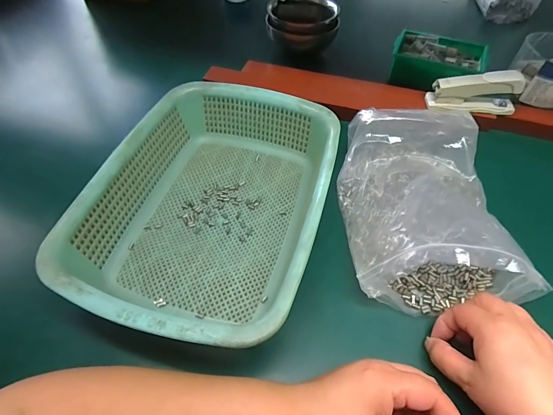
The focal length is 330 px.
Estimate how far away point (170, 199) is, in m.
0.312
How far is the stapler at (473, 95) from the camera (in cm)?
46.9
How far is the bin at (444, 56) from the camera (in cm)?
57.4
